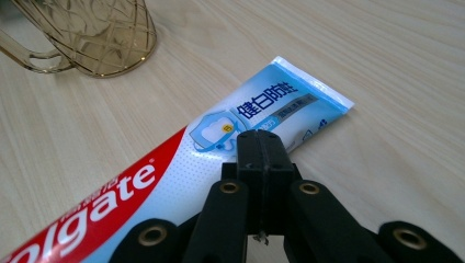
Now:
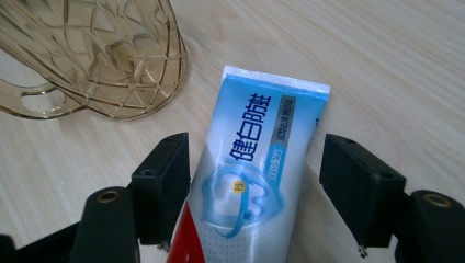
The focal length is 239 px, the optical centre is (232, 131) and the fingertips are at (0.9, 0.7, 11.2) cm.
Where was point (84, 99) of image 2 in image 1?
[73, 52]
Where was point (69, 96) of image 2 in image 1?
[62, 53]
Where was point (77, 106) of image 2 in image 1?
[68, 64]
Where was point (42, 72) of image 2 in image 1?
[42, 26]
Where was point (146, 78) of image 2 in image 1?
[119, 40]
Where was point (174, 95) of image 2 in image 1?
[143, 61]
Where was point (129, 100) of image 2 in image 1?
[108, 57]
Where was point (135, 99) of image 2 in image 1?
[111, 57]
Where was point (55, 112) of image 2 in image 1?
[52, 68]
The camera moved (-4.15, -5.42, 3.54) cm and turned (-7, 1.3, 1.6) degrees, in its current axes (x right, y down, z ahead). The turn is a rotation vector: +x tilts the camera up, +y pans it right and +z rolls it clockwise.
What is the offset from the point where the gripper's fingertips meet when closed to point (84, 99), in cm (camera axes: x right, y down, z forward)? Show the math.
In image 1: (73, 52)
Lens distortion: small
Without the rotation = (73, 52) rotated by (7, -1.3, -1.6) degrees = (54, 21)
Shift in y = 21 - 99 = -78 px
Pixels from centre = 21 - 131 = -110 px
Depth = (focal length * move down - pixels from centre * move ahead) / shift = (239 * (-5.42) - (-110) * 3.54) / (-78) = (-1295.38 - (-389.4)) / (-78) = -905.98 / (-78) = 11.6 cm
Right of the camera = (x - centre x) * depth / focal length = (84 - 232) * 11.6 / 239 = -7.2 cm
Down from the camera = (y - centre y) * depth / focal length = (99 - 131) * 11.6 / 239 = -1.6 cm
From the fingertips = (right, down, depth) - fingertips = (-7.2, -1.6, 11.6) - (0.9, 0.7, 11.2) = (-8.1, -2.3, 0.4) cm
Would the fingertips close on that exact spot? no
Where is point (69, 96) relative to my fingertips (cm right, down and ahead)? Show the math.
In image 1: (62, 53)
Lens distortion: small
Without the rotation = (62, 53) rotated by (7, -1.3, -1.6) degrees = (42, 23)
Shift in y = 23 - 96 = -73 px
Pixels from centre = 23 - 131 = -108 px
Depth = (focal length * move down - pixels from centre * move ahead) / shift = (239 * (-5.42) - (-108) * 3.54) / (-73) = (-1295.38 - (-382.32)) / (-73) = -913.06 / (-73) = 12.5 cm
Right of the camera = (x - centre x) * depth / focal length = (69 - 232) * 12.5 / 239 = -8.5 cm
Down from the camera = (y - centre y) * depth / focal length = (96 - 131) * 12.5 / 239 = -1.8 cm
From the fingertips = (right, down, depth) - fingertips = (-8.5, -1.8, 12.5) - (0.9, 0.7, 11.2) = (-9.4, -2.5, 1.3) cm
Would the fingertips close on that exact spot? no
